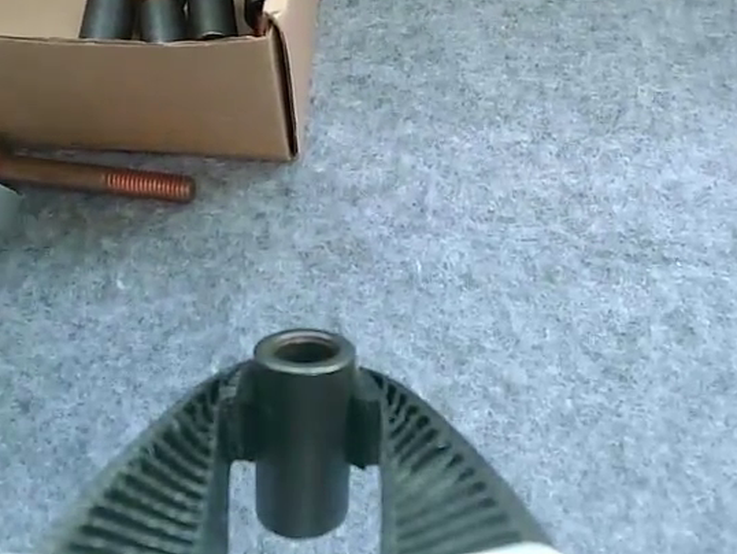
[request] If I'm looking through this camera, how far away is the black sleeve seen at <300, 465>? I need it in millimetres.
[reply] 115 millimetres
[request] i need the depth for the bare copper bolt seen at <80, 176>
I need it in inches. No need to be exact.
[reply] 8 inches
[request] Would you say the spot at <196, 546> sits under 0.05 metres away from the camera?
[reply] No
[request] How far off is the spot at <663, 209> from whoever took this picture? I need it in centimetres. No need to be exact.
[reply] 21 centimetres
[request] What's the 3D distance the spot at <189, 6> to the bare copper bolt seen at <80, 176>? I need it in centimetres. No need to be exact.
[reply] 7 centimetres
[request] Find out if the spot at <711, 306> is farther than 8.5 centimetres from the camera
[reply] Yes
